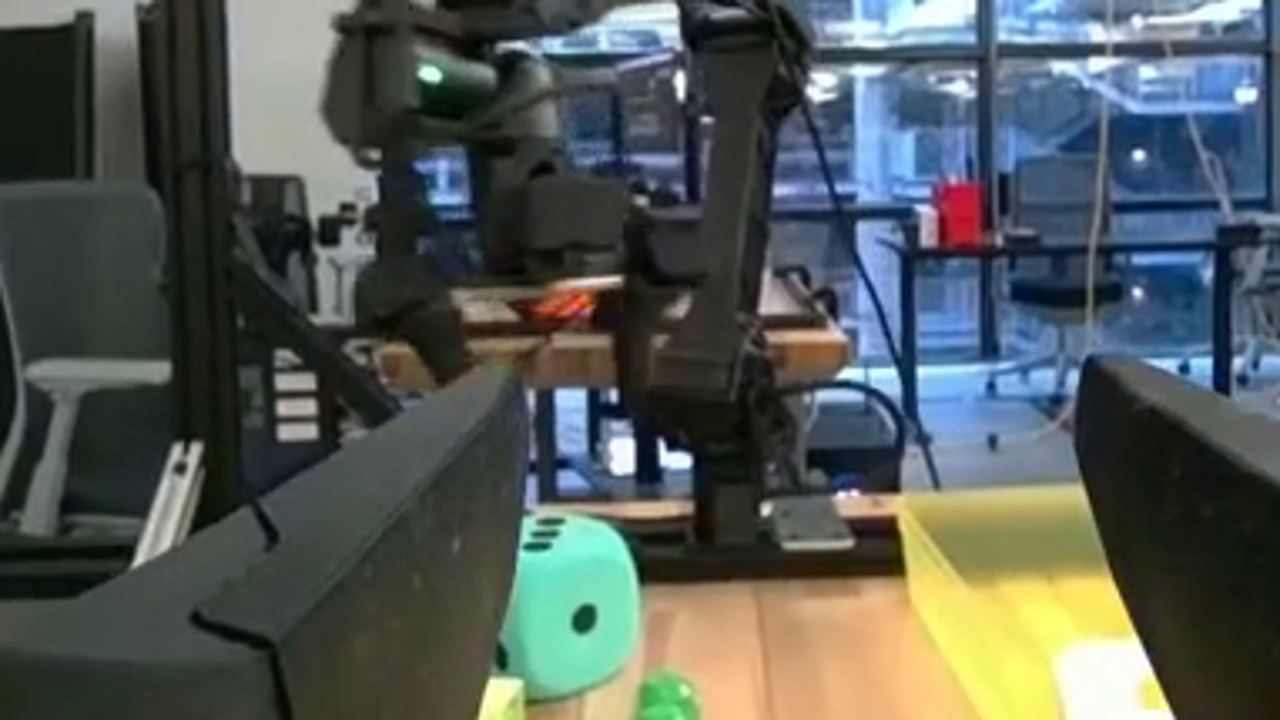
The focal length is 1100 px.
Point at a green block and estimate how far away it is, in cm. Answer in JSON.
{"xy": [668, 714], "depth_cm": 50.1}
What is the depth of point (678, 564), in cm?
75.9
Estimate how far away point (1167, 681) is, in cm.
9.1
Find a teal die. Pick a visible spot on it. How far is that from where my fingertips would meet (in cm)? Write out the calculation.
Where the fingertips would meet: pixel (830, 421), depth ≈ 10.9 cm
Teal die: pixel (571, 631), depth ≈ 58.8 cm
Forward = object depth − fingertip depth = 58.8 − 10.9 = 47.9 cm
Right of the fingertips ≈ -9.3 cm
Down from the fingertips ≈ 19.5 cm
Distance = √(forward² + right² + down²) = √(47.9² + (-9.3)² + 19.5²) = 52.5 cm
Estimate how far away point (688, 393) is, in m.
0.728
